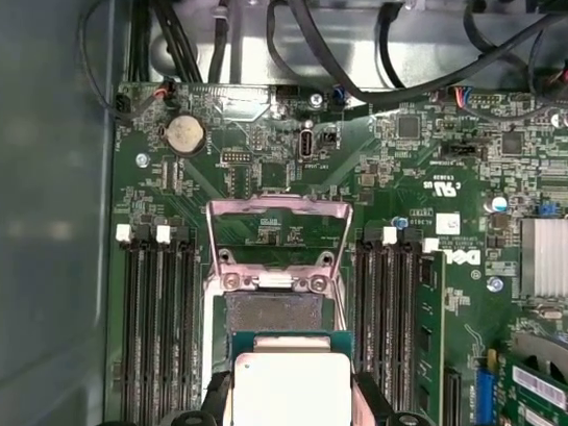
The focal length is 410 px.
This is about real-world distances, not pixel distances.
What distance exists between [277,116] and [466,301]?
0.146 m

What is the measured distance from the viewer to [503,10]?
0.830 feet

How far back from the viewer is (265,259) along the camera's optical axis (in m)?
0.226

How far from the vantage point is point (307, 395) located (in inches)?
5.84

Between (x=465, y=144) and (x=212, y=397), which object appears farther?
(x=465, y=144)

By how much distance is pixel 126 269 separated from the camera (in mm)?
218

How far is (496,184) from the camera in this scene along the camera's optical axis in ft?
0.764

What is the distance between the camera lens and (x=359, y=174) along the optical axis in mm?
230

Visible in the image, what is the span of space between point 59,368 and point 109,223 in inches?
3.08

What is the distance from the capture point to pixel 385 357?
0.733ft

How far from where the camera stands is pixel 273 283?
0.219 metres

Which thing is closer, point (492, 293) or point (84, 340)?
point (84, 340)

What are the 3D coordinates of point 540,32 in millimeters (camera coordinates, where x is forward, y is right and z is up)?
(225, 137, 97)

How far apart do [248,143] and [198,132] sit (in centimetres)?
2.8

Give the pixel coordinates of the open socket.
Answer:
[270, 312]

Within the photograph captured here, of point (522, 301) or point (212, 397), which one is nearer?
point (212, 397)

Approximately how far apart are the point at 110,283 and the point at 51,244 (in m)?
0.060

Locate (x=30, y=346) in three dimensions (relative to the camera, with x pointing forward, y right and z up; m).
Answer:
(0.152, -0.096, -0.051)

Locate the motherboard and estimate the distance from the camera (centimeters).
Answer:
[437,169], 23.2 centimeters
